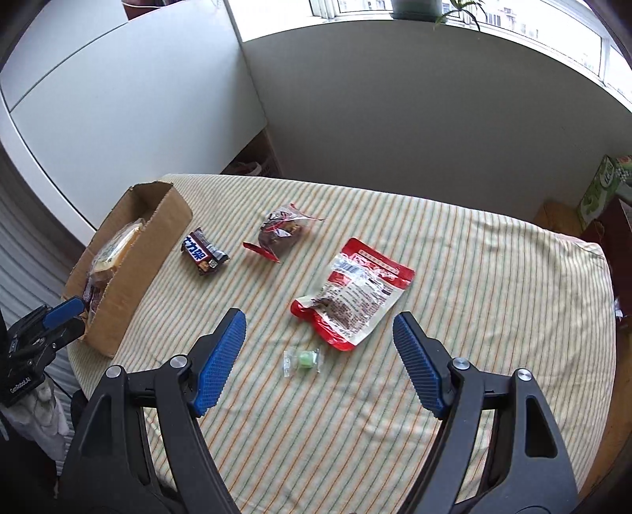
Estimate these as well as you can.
* **less depth (pixel x=230, y=139 vs pixel x=310, y=138):** pixel x=230, y=139
* **pixel x=289, y=68/pixel x=230, y=337 farther from lens:** pixel x=289, y=68
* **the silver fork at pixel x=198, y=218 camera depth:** no silver fork visible
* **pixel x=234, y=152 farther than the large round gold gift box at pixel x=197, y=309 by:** no large round gold gift box in view
* **striped desk in view:** yes
